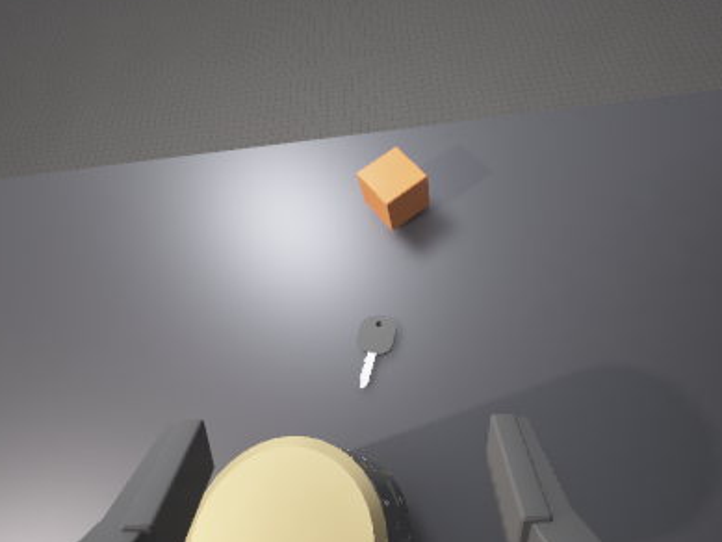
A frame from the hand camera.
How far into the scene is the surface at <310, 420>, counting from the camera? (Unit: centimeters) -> Around 28.8 centimeters.
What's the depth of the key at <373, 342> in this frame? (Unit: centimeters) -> The depth is 29.9 centimeters.
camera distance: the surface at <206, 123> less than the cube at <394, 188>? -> No.
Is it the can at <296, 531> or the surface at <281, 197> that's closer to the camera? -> The nearer one is the can at <296, 531>.
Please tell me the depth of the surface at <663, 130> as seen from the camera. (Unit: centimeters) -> 33.3 centimeters or so.
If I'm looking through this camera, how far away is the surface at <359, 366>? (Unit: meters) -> 0.297 meters from the camera.
